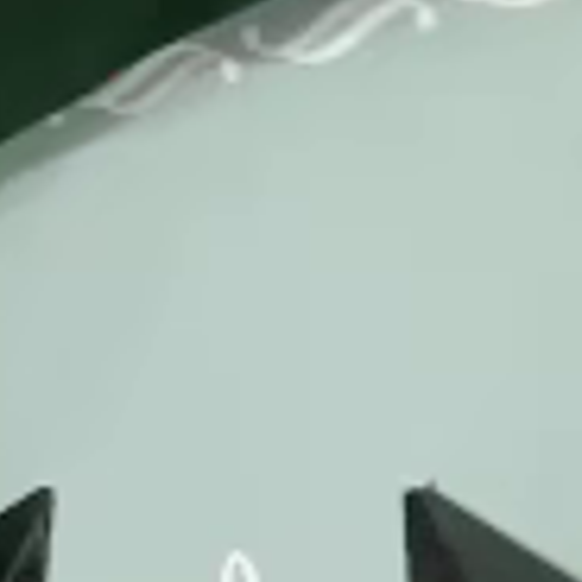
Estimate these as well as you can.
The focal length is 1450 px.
Query: How far does the camera sit from the point at (389, 445), in cm? Tell me briefly.
Result: The point at (389, 445) sits 26.2 cm from the camera.
Query: Give me the range from the camera to the point at (445, 85). (in cm) Answer in a sentence.
Result: In this image, the depth of the point at (445, 85) is roughly 23.9 cm.
Query: How much distance separates the camera from the point at (566, 136), in cm? Answer in a sentence.
Result: By my estimate, the point at (566, 136) is 23.4 cm from the camera.
Query: If I'm looking through this camera, how far away is the point at (287, 306), in cm? Answer in a sentence.
Result: The range from the camera to the point at (287, 306) is 26.1 cm.
